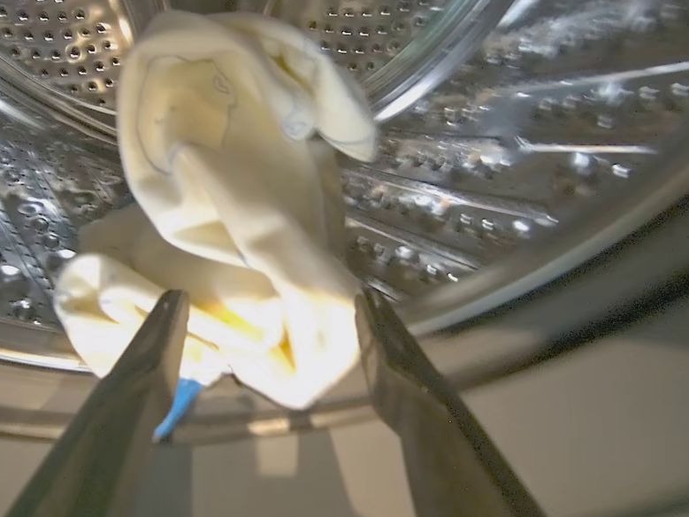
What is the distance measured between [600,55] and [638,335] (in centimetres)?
22.7

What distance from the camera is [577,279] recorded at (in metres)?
0.152

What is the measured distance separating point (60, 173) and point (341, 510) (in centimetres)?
34.2

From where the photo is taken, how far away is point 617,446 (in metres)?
0.129

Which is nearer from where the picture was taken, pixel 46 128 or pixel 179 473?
pixel 179 473

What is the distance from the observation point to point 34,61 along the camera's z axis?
33.1 cm

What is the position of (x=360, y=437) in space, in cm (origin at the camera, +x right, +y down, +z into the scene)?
(0.6, 6.8, 17.2)

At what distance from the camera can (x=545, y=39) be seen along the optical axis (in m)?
0.312

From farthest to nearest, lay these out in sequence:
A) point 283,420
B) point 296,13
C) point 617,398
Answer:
point 296,13, point 283,420, point 617,398

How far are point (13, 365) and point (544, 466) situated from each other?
199mm

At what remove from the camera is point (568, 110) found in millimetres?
296

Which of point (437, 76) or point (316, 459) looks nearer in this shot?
point (316, 459)

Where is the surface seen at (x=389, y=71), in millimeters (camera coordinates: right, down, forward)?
(41, -169, 393)

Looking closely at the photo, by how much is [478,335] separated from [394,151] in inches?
9.57

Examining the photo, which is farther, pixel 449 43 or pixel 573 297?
pixel 449 43

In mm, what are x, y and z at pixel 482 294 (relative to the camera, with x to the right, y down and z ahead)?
(51, 13, 174)

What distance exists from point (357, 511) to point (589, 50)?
29.8 cm

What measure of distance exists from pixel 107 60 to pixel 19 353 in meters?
0.293

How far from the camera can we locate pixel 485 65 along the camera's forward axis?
1.140ft

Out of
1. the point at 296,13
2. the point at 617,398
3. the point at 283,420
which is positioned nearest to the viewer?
the point at 617,398

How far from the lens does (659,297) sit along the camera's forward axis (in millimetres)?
132

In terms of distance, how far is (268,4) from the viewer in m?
0.332

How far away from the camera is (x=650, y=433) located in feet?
0.409
